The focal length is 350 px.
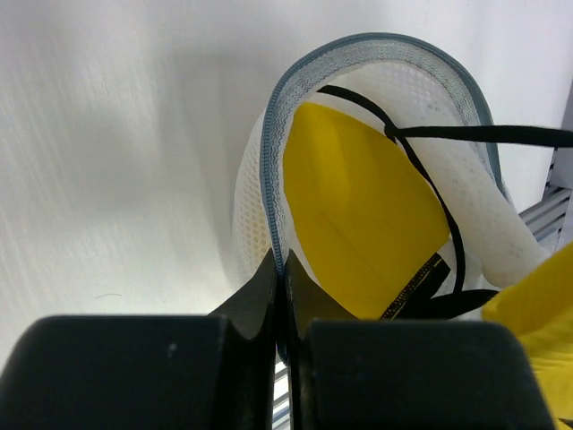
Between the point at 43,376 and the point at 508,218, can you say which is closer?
the point at 43,376

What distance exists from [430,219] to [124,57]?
0.585ft

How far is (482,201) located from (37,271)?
0.736 ft

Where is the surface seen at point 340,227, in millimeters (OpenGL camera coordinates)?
(32, -7, -211)

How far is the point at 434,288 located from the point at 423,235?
0.030 m

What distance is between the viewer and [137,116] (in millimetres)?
178

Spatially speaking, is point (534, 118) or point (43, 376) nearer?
point (43, 376)

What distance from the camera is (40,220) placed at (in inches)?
6.62

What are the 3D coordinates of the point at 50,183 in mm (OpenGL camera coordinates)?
(-113, 16, -166)

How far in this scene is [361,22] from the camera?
23.7cm

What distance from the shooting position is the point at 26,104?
152 mm

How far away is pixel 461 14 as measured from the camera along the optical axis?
29.2cm

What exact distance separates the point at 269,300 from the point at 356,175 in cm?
13.0

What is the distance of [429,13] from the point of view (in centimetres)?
27.1

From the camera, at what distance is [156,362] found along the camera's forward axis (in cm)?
3.1

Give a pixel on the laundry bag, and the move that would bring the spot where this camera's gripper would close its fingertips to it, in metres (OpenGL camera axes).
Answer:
(376, 50), offset (0.041, 0.088, 0.003)

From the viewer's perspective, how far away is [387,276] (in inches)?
7.82

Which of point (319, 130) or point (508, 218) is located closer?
point (508, 218)
